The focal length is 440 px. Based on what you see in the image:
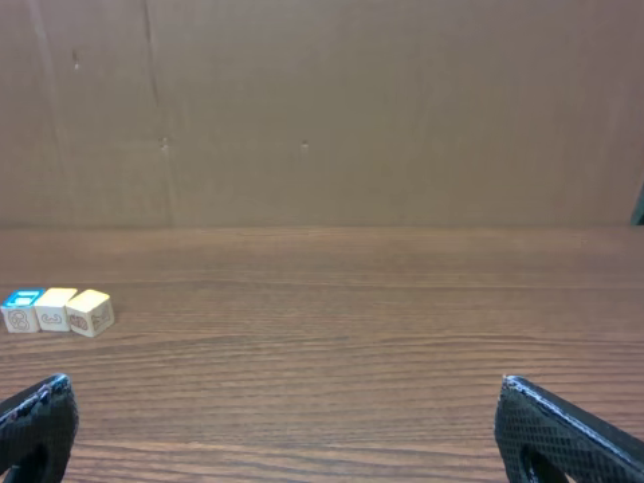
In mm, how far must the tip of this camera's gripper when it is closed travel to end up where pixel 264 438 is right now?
236

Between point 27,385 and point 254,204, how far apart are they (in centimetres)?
35.9

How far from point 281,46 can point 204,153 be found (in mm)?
169

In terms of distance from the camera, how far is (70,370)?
35.1cm

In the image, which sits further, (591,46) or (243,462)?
(591,46)

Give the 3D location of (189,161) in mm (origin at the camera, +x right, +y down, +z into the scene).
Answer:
(-181, -109, 580)

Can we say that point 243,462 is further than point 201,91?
No

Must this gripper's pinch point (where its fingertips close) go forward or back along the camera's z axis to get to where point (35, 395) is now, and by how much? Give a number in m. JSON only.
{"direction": "back", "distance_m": 0.018}

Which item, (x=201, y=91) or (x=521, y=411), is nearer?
(x=521, y=411)

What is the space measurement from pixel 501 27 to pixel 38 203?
2.154 feet

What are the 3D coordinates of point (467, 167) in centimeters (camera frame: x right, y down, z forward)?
(19.6, -10.1, 61.0)

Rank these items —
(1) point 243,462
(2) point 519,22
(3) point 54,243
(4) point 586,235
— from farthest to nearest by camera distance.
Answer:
(4) point 586,235
(3) point 54,243
(2) point 519,22
(1) point 243,462

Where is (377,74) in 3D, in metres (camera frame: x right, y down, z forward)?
(0.068, -0.207, 0.546)

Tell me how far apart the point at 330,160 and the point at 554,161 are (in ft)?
0.995

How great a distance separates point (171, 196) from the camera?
0.602 meters

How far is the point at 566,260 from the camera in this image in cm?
56.0

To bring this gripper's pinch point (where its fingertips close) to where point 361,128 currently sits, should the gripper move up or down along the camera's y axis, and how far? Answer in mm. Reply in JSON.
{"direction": "up", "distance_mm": 183}

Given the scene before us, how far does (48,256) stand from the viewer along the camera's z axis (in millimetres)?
529

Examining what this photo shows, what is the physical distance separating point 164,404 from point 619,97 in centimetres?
63.6

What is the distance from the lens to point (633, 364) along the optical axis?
0.391 meters

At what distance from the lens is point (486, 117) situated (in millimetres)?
580

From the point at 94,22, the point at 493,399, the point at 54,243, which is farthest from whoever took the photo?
the point at 54,243

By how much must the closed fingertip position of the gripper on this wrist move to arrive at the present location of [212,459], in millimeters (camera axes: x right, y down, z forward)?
(-65, 112, 191)

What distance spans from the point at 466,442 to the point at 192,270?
1.120 feet

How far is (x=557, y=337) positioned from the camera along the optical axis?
1.377 ft

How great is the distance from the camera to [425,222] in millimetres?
645

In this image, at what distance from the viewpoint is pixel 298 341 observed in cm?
40.0
